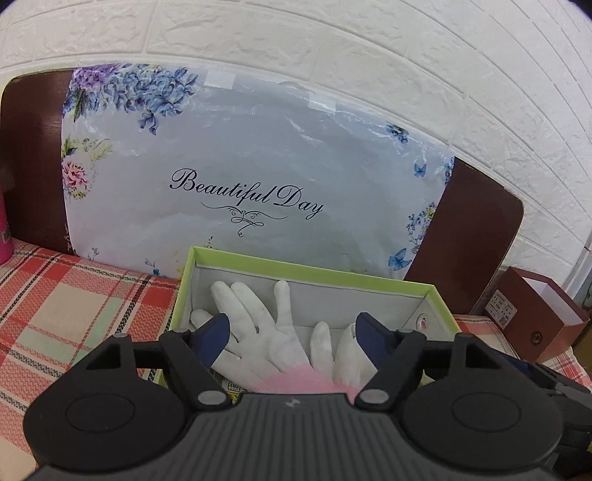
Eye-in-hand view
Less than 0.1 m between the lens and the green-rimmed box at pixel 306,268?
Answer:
no
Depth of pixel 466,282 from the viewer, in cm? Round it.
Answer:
about 41 cm
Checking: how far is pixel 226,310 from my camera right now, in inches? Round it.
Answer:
about 10 in
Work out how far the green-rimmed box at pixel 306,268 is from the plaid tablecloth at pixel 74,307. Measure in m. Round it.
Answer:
about 0.27 m
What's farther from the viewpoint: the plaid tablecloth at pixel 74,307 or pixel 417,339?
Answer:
the plaid tablecloth at pixel 74,307
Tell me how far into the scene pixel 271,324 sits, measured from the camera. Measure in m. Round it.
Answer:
about 0.27 m
